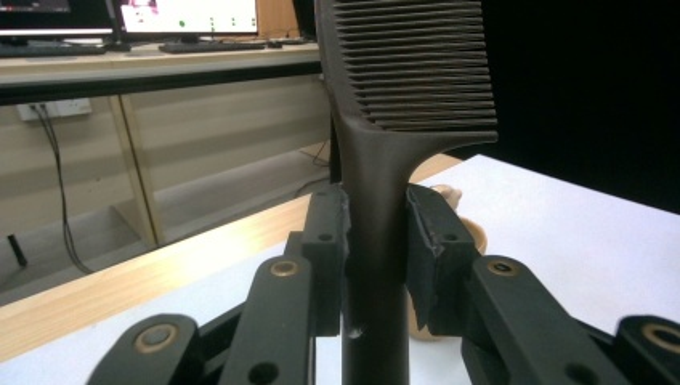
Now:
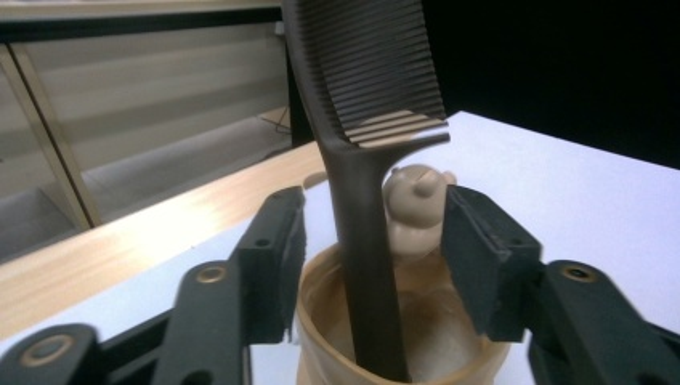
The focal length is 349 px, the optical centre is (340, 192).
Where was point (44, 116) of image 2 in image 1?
[133, 145]
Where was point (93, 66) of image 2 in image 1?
[174, 105]
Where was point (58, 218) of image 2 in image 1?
[126, 231]
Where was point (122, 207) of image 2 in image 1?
[180, 224]
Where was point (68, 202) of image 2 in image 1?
[139, 217]
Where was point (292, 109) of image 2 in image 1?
[331, 142]
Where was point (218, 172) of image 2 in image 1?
[262, 198]
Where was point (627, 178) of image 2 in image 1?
[597, 207]
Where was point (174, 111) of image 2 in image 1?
[231, 143]
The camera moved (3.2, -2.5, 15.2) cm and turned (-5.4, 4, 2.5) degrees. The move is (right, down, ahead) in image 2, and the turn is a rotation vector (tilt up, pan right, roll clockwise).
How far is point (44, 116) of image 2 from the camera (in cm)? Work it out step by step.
Match in image 1: (133, 145)
Lens distortion: small
Without the rotation = (133, 145) rotated by (5.4, -4, -2.5) degrees = (92, 118)
Parallax in x = 92 - 44 = 48 px
Pixels from centre = 92 - 340 = -248 px
Depth = (focal length * move right - pixels from centre * move ahead) / parallax = (349 * 3.2 - (-248) * 15.2) / 48 = (1116.8 - (-3769.6)) / 48 = 4886.4 / 48 = 101.8 cm
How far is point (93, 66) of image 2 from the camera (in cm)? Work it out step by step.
Match in image 1: (174, 105)
Lens distortion: small
Without the rotation = (174, 105) rotated by (5.4, -4, -2.5) degrees = (133, 74)
Parallax in x = 133 - 93 = 40 px
Pixels from centre = 133 - 340 = -207 px
Depth = (focal length * move right - pixels from centre * move ahead) / parallax = (349 * 3.2 - (-207) * 15.2) / 40 = (1116.8 - (-3146.4)) / 40 = 4263.2 / 40 = 106.6 cm
